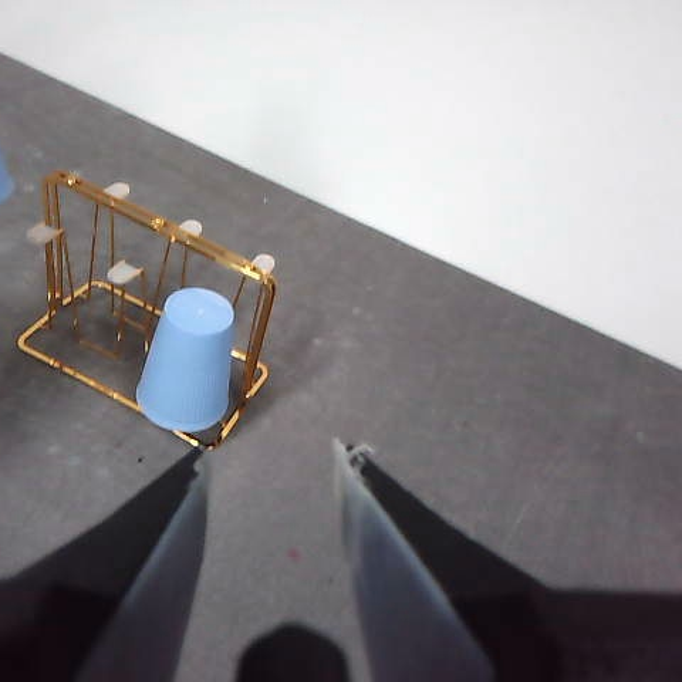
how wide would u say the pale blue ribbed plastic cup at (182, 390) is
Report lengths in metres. approx. 0.067 metres
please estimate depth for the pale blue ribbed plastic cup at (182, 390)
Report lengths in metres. approx. 0.521 metres
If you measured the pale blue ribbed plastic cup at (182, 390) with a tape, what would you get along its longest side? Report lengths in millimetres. approx. 121 millimetres
